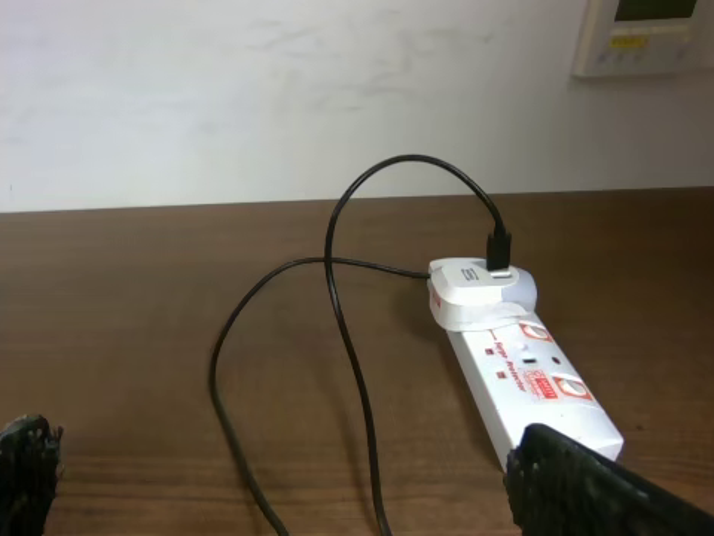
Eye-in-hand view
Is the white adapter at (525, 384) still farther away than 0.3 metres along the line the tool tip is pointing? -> Nope.
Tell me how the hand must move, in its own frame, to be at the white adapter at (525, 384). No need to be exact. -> 14 centimetres to the right; 12 centimetres down; 17 centimetres forward.
